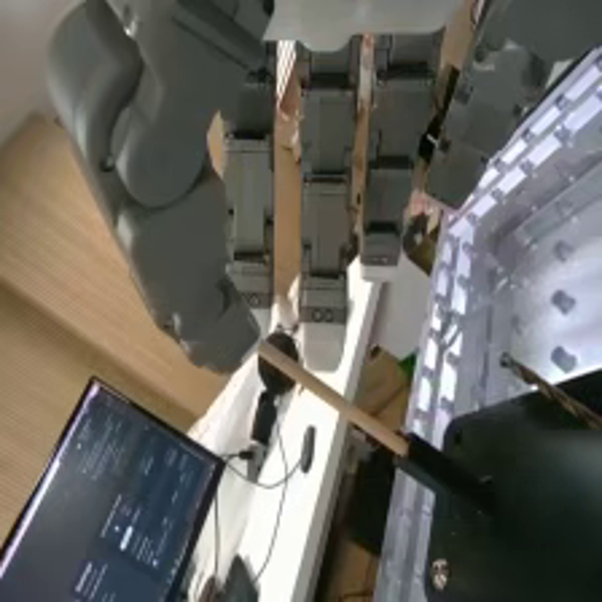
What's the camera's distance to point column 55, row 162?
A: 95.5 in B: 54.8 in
A
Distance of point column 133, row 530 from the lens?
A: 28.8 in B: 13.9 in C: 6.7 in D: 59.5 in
A
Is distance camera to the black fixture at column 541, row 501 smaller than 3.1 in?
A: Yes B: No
B
